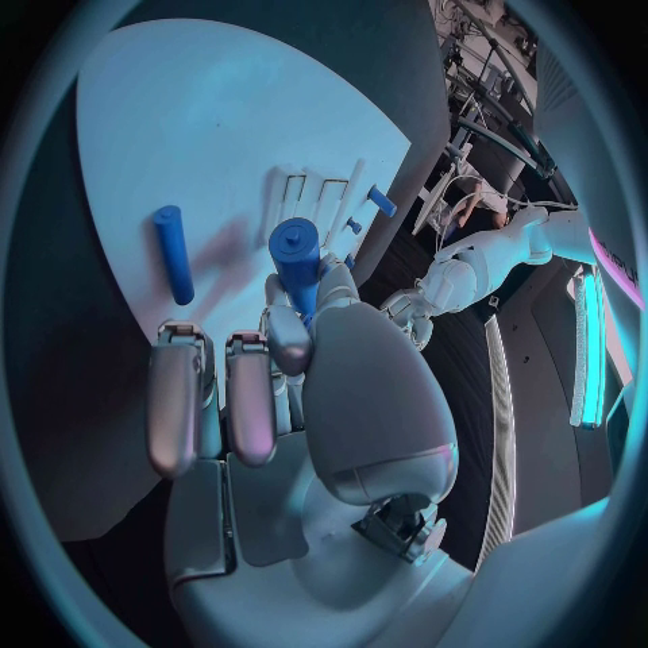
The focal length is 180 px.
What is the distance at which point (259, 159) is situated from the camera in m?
0.092

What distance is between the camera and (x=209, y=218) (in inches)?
3.62

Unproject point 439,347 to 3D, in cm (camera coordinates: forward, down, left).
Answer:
(145.7, 18.2, -111.5)

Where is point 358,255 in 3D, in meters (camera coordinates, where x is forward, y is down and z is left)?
(0.436, -0.135, -0.099)

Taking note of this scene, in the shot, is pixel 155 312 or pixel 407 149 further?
pixel 407 149

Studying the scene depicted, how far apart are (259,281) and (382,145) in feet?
0.657

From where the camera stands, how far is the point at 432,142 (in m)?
0.304

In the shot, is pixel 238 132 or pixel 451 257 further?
pixel 451 257

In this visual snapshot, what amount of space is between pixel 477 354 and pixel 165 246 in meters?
2.535

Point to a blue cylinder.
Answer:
(294, 263)

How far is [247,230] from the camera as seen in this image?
123 mm

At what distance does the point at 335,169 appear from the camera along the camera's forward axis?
15.1cm

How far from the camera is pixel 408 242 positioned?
191.2 cm

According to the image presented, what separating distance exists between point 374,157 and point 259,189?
159mm

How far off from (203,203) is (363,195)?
0.663ft

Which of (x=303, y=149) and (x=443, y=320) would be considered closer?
(x=303, y=149)

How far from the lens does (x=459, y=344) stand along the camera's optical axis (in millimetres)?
1590

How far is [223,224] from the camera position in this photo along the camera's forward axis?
0.103 meters
